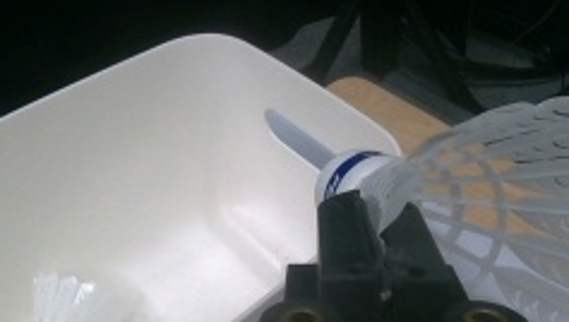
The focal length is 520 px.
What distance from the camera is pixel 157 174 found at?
0.366 metres

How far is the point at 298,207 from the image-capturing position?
1.163ft

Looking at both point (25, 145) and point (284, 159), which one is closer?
point (25, 145)

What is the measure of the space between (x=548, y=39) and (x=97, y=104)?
4.644 ft

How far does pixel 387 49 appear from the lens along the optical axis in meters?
1.535

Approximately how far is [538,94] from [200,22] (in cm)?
94.7

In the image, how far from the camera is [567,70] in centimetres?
150.5

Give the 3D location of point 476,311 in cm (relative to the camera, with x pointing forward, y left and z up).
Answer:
(7.0, -2.7, -2.1)

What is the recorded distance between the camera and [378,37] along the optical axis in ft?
4.970

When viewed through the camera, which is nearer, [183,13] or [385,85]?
[183,13]

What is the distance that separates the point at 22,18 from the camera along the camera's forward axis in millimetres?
1140

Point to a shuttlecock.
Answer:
(524, 219)

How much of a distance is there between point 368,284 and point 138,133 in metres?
0.287

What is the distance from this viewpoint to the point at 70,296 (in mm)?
309

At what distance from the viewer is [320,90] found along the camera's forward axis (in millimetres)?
274

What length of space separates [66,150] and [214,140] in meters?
0.098

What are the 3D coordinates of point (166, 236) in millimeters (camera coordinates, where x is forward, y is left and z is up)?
(391, 87, -57)

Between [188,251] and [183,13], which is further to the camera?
[183,13]
